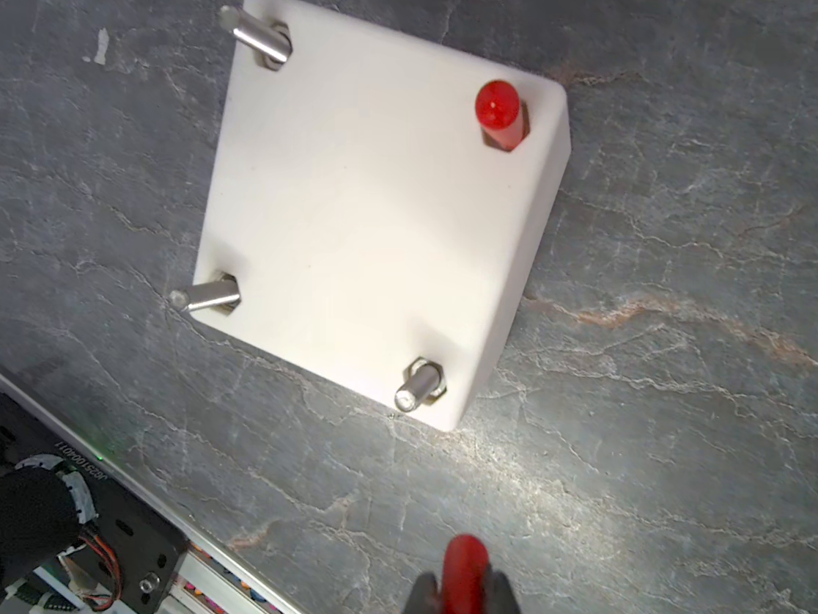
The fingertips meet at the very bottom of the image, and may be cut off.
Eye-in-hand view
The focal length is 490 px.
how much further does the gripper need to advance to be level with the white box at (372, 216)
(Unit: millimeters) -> 94 mm
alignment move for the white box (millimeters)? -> left: 28 mm; up: 46 mm
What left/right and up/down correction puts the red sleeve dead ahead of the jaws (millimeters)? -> right: 1 mm; up: 5 mm
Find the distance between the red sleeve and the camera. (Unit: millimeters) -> 90 mm
